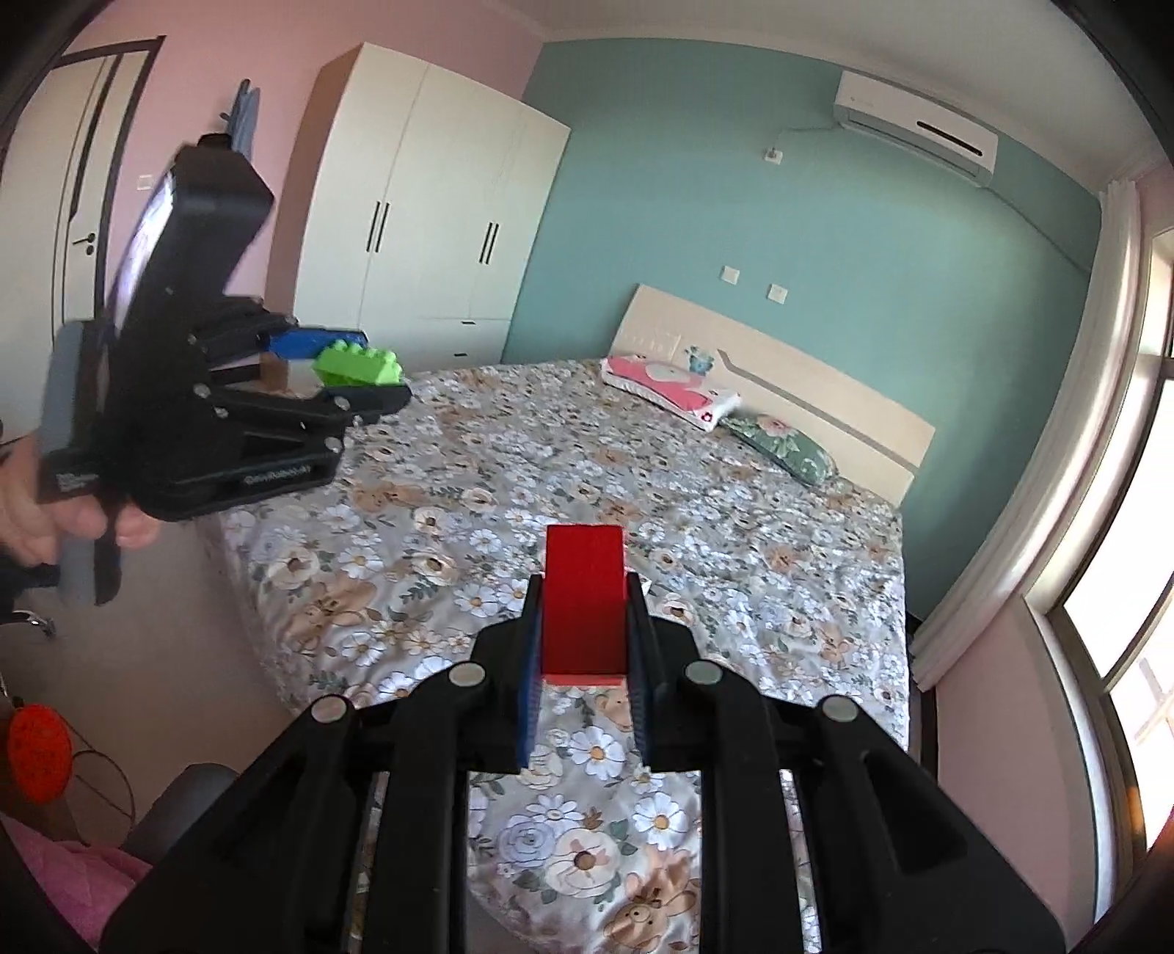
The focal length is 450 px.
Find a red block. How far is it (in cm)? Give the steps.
Pixel: (585, 594)
Edge pixels: (584, 525), (584, 685)
Span in the image = 685 - 525 = 160 px
True span ≈ 3.9 cm
Distance = focal length * true span / span in the image = 450 * 3.9 / 160 = 11.0 cm
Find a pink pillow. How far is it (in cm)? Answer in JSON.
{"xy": [674, 389], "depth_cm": 200.7}
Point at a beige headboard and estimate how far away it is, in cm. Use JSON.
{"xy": [878, 442], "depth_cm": 183.1}
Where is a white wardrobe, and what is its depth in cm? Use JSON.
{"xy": [417, 180], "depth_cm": 185.1}
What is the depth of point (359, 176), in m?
1.596
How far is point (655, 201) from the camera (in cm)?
224.1
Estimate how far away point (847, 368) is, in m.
1.896
